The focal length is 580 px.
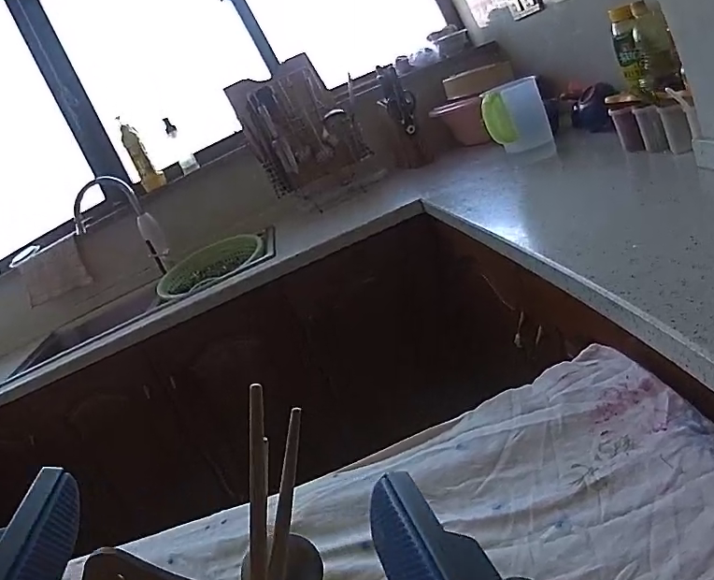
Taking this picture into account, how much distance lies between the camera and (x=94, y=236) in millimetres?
1663

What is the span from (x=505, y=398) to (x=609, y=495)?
0.539ft

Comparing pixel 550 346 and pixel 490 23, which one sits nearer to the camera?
pixel 550 346

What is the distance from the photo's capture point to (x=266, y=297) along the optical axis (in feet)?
4.101

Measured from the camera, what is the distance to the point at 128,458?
1.296 meters

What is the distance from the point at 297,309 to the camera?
1.265 metres

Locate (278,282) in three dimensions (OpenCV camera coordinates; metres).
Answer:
(-0.171, -0.017, 1.245)

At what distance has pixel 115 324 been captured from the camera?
1.537m

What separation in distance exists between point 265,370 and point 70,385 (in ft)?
1.551

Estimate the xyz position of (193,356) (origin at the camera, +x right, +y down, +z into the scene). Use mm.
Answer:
(-367, 151, 1260)

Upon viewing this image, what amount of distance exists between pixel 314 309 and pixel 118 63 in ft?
3.837

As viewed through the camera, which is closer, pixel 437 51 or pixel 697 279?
pixel 697 279

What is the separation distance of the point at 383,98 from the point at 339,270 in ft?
1.931

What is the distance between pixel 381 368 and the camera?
1.324 m

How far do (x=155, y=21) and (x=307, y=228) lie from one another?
980mm

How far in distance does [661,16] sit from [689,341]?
0.763 meters

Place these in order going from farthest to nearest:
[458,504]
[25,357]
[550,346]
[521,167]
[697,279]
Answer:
[25,357], [521,167], [550,346], [697,279], [458,504]

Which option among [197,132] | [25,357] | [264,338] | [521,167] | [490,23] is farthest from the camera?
[197,132]

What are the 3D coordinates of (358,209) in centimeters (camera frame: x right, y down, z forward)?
(0.7, -19.3, 138.5)

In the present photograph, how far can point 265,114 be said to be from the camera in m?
1.487

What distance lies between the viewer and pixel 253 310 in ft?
4.114

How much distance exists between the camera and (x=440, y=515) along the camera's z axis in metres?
0.423

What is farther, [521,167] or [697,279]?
[521,167]
